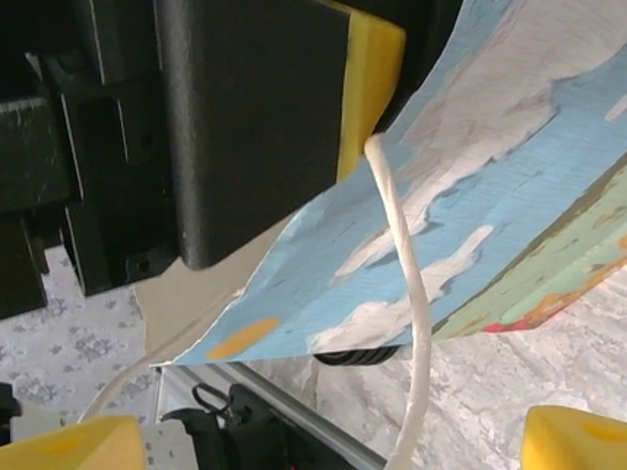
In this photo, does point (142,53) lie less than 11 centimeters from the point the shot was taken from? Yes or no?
yes

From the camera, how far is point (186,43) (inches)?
Its depth is about 3.5 inches.

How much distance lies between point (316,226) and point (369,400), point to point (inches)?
Looks like 14.5 inches.

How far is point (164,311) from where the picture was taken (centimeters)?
Roughly 22.0 centimeters.

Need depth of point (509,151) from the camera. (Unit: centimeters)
Around 17.8 centimeters.

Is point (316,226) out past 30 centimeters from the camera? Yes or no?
no

